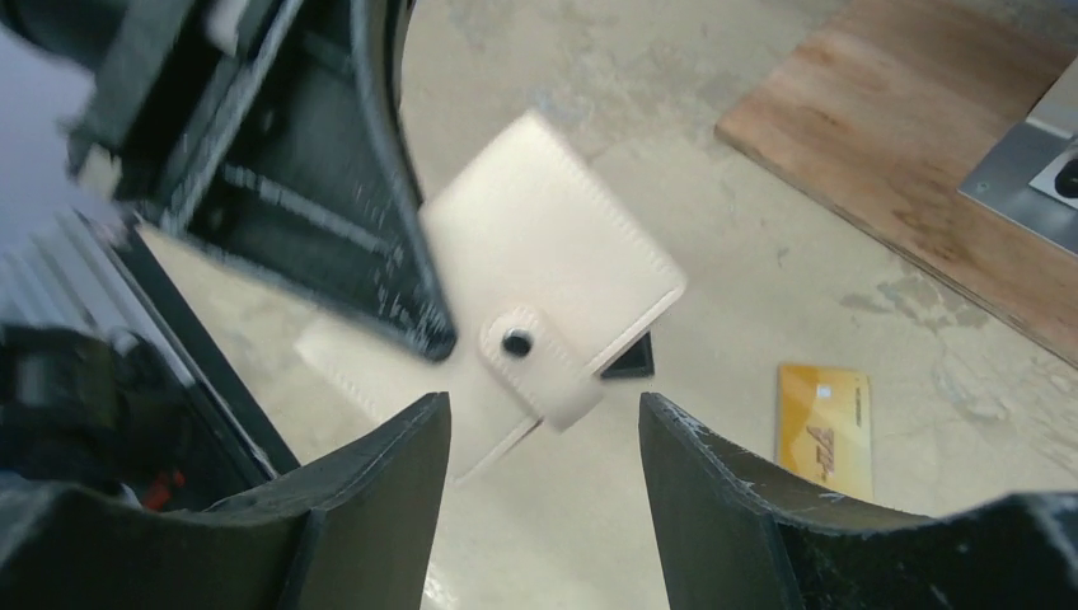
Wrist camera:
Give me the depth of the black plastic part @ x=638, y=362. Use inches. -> ~15.5 inches
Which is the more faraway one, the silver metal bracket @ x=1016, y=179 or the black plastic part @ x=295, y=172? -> the silver metal bracket
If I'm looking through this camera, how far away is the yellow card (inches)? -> ~13.9 inches
